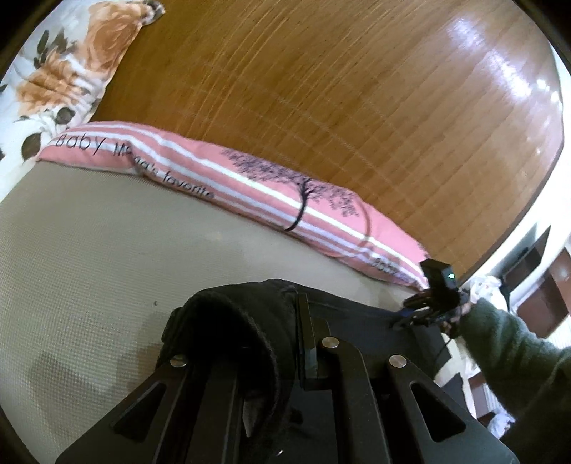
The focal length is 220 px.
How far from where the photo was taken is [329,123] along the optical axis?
1.323 feet

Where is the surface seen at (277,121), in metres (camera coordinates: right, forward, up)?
(-0.018, 0.392, 0.239)

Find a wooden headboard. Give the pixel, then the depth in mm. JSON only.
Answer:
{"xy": [357, 89], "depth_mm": 348}

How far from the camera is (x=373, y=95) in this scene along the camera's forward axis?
0.356 m

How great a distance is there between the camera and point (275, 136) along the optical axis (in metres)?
0.415

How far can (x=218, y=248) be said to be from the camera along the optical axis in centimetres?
26.1

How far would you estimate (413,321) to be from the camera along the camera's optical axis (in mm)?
337

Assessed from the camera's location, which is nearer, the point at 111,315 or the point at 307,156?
the point at 111,315

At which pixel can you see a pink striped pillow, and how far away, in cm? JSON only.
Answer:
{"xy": [271, 186], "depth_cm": 30.0}

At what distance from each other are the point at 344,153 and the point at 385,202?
0.656 ft

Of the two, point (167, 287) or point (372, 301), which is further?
point (372, 301)

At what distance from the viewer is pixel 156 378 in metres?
0.053

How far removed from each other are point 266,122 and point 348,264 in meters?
0.323

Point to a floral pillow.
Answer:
[71, 64]

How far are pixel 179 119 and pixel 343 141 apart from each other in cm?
34.7

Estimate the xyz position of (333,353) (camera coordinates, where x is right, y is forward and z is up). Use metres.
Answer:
(0.017, 0.072, -0.041)

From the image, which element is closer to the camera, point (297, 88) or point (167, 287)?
point (167, 287)

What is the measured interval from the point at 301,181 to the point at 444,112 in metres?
0.432

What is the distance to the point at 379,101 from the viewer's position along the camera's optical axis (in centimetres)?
36.5

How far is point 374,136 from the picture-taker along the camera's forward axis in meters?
0.424
